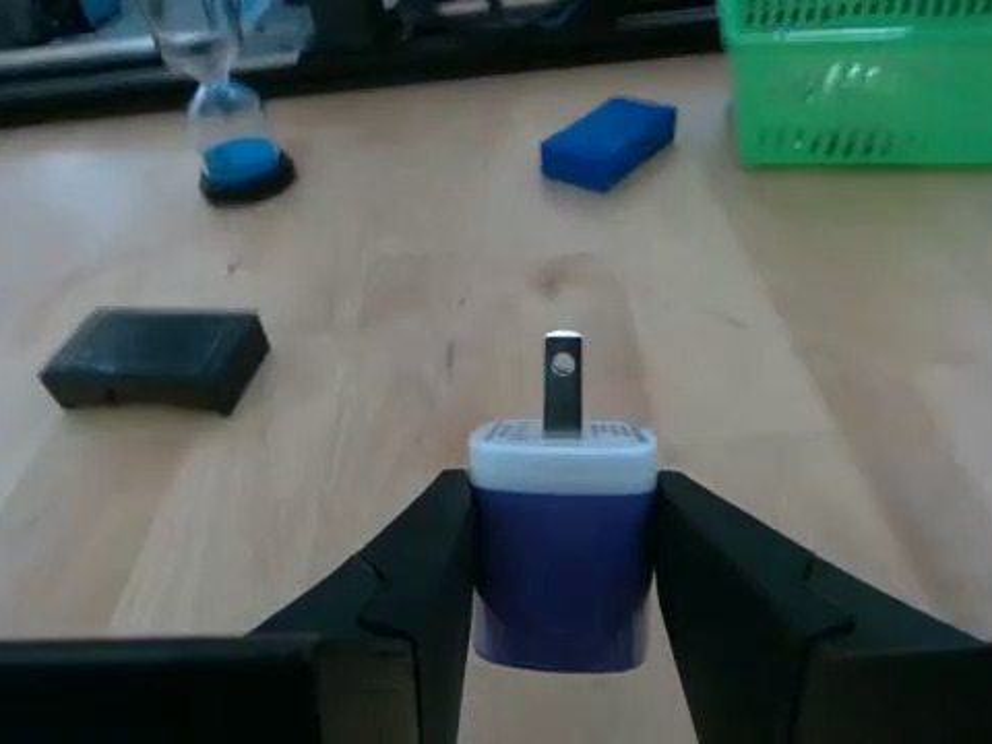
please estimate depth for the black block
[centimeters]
21.3 centimeters.
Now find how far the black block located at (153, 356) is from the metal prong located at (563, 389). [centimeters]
16.2 centimeters.
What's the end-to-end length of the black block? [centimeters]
6.7 centimeters.
